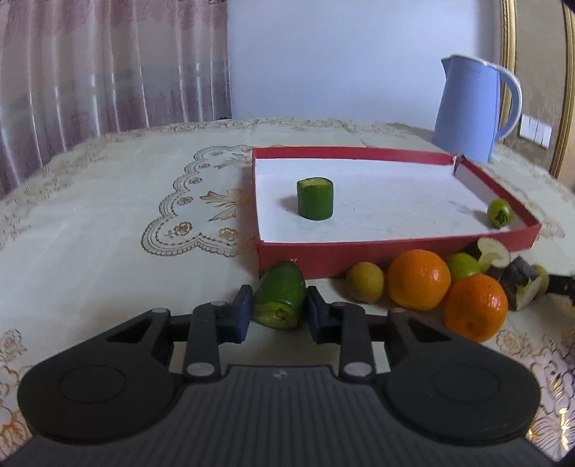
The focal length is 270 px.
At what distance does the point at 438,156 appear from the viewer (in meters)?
0.336

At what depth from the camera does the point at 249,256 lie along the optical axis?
20.2 centimetres

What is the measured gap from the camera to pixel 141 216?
0.814ft

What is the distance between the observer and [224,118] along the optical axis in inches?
49.98

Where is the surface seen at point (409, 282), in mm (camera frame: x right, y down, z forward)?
(75, 32, 140)

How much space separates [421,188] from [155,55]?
0.969 meters

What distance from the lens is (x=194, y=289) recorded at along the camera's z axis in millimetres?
173

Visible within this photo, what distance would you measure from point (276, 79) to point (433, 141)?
32.90 inches

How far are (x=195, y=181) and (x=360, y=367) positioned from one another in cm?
29.7

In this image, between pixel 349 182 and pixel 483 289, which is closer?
pixel 483 289

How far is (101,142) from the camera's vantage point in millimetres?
496

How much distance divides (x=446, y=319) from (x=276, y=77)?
48.04 inches

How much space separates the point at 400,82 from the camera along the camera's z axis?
921 millimetres

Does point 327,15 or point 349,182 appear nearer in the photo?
point 349,182

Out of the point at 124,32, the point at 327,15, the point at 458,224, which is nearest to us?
the point at 458,224

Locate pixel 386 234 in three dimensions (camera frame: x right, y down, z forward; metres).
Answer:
(0.095, 0.006, 0.227)

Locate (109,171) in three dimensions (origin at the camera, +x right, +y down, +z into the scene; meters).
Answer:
(-0.267, -0.088, 0.351)

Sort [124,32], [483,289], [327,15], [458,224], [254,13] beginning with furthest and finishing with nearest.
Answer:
[254,13]
[327,15]
[124,32]
[458,224]
[483,289]

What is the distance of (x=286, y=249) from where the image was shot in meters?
0.163

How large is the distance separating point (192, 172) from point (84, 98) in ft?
2.072

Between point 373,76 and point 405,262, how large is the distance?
1085 mm

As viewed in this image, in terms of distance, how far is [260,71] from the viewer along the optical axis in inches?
43.22

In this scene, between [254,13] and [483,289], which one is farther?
[254,13]
